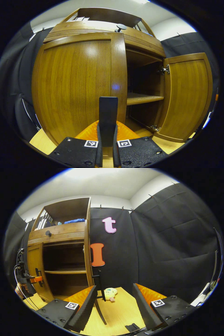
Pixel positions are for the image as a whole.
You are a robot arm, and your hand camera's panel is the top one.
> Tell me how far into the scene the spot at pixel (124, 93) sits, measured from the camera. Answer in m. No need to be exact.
I'd say 0.15 metres.
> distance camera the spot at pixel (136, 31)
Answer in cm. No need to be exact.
25 centimetres or so.
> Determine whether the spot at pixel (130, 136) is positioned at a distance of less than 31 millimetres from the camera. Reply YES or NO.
NO
